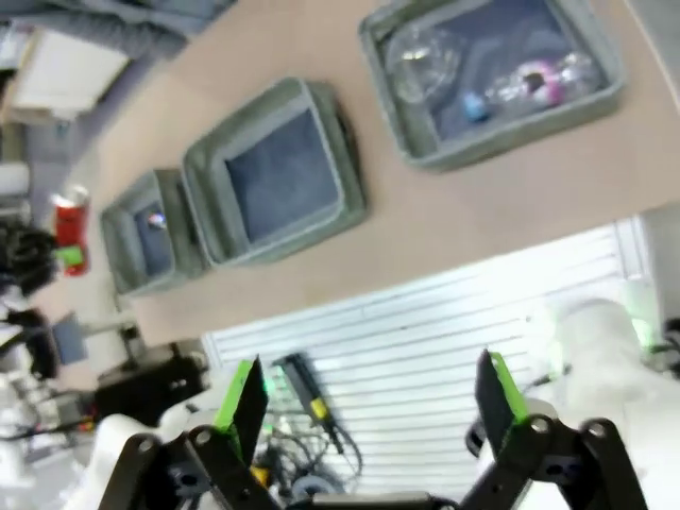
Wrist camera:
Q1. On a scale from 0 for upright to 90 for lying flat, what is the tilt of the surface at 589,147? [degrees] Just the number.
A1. 90

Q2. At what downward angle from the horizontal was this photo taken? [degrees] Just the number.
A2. 58

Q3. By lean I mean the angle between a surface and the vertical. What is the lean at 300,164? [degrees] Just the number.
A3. 90

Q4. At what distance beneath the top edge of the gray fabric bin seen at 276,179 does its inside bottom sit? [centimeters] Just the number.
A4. 7

